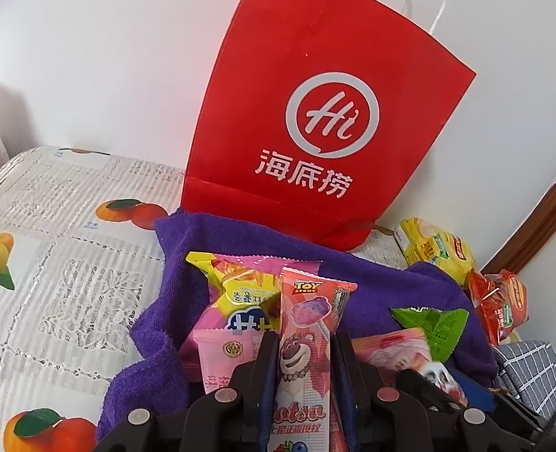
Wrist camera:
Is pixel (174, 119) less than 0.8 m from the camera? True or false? True
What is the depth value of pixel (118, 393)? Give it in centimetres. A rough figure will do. 11 cm
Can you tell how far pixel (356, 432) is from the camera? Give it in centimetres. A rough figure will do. 6 cm
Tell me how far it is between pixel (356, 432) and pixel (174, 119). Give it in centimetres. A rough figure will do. 38 cm
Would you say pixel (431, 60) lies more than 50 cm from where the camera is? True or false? False
